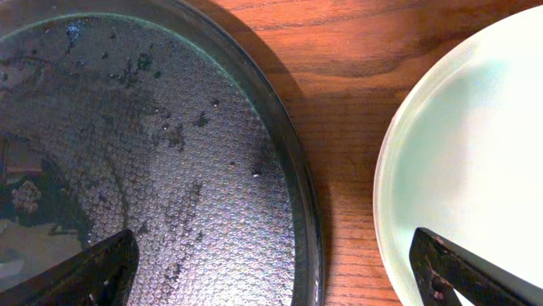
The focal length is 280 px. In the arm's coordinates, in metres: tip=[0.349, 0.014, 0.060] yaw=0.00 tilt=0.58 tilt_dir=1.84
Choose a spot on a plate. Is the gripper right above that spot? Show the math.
Plate: pixel (459, 178)
Spot straight below the gripper: (288, 226)
Gap right in the image ≈ 0.092 m
Gap up in the image ≈ 0.027 m
Image right, in the arm's axes = (cos(yaw), sin(yaw)) = (cos(0.00), sin(0.00)) = (1.000, 0.000)
Image up, in the arm's axes = (-sin(yaw), cos(yaw)) = (0.000, 1.000)
Move = gap right × image right + gap up × image up = 0.092 × (1.000, 0.000) + 0.027 × (0.000, 1.000) = (0.092, 0.027) m
Goal = tip + move = (0.349, 0.014) + (0.092, 0.027) = (0.441, 0.041) m
Distance to move = √(0.092² + 0.027²) = 0.096 m
Lined up (within 0.02 m)? 0.096 ≥ 0.02, so no
